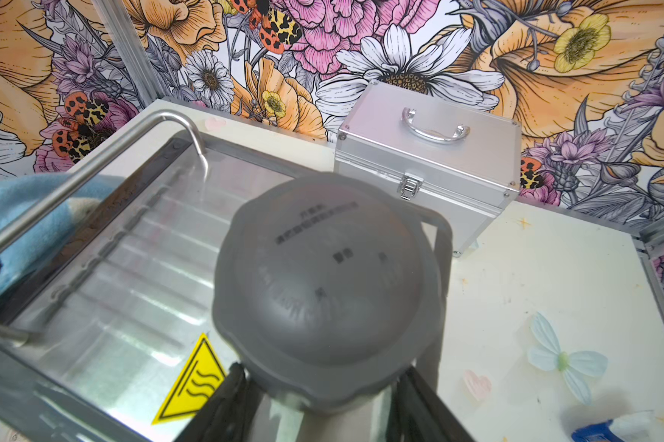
Fingertips to the ribbed top tray near [143, 268], what's the distance? Tell me briefly.
10.5 centimetres away.
Range to the yellow warning sticker near [190, 382]? Tell me briefly.
Approximately 10.5 centimetres.
My fingers vs the yellow warning sticker near [190, 382]: how far apart, left to right? Tell me briefly.
It comes to 5.6 centimetres left.
